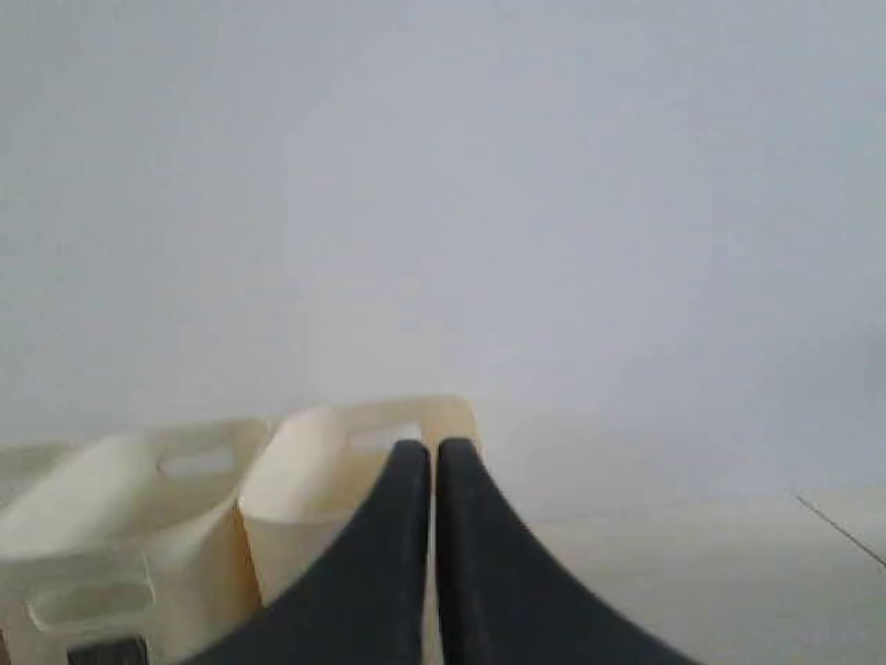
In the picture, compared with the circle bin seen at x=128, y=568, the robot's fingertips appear higher.
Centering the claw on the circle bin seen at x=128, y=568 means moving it 199mm to the left and 245mm down.
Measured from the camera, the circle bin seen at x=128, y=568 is 447mm away.
